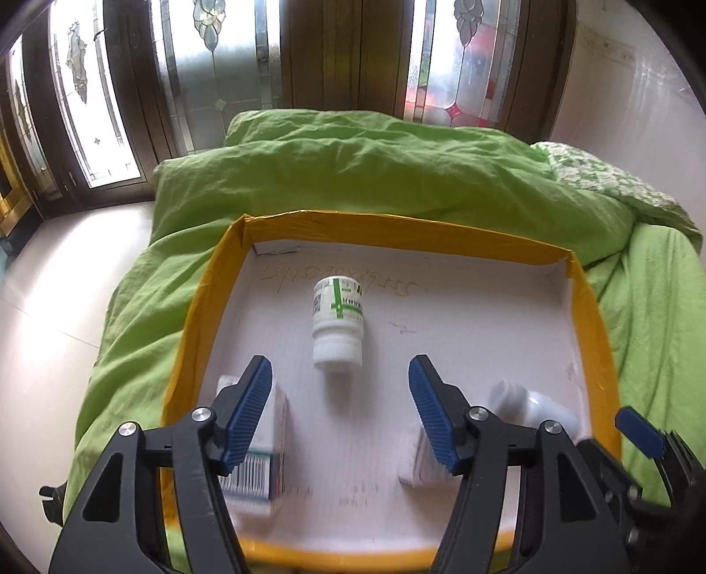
How far off is the green label from whoever took this picture in cm?

16.4 centimetres

Give a pixel on a yellow-rimmed tray, and its distance along the optical axis in cm.

column 397, row 228, 20.5 centimetres

Estimate how far from the lens the spot at pixel column 300, row 75 is. Use cm.

68.0 centimetres

What depth would a depth sensor at the camera report for the spot at pixel column 201, row 239 in cm?

22.3 centimetres

Find a rumpled green duvet and give the pixel.

column 375, row 177

